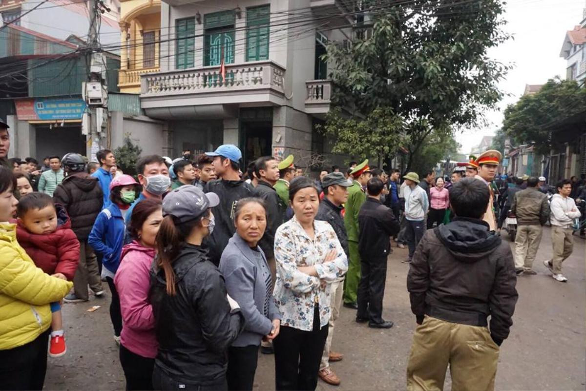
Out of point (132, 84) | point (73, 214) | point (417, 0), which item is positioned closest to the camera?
point (73, 214)

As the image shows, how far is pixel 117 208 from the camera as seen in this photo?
3719mm

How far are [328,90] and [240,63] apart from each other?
2.94 meters

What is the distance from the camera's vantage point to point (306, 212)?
2691 millimetres

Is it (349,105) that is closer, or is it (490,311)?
(490,311)

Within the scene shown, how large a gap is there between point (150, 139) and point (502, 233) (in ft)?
39.6

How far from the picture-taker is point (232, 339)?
1819mm

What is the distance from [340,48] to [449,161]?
1052 inches

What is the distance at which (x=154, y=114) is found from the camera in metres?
12.8

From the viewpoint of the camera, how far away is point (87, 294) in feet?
16.0

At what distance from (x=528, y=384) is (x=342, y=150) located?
839 cm

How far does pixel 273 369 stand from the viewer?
345 cm

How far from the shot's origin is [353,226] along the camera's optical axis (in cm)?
483

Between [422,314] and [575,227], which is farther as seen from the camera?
[575,227]

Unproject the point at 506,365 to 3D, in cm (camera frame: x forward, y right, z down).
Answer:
(369, 214, 171)

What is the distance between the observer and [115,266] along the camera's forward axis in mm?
3521

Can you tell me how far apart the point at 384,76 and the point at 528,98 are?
1398 cm

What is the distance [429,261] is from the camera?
7.92 feet

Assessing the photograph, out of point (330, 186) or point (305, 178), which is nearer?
point (305, 178)

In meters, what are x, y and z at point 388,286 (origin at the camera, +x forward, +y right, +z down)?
(6.00, 1.57, 1.49)

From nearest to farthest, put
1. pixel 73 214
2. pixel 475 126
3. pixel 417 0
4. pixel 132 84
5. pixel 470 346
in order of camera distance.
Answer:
pixel 470 346 → pixel 73 214 → pixel 417 0 → pixel 475 126 → pixel 132 84

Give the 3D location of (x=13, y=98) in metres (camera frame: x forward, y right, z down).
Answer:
(14.75, -11.25, -3.89)

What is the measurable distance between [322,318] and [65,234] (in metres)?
1.96
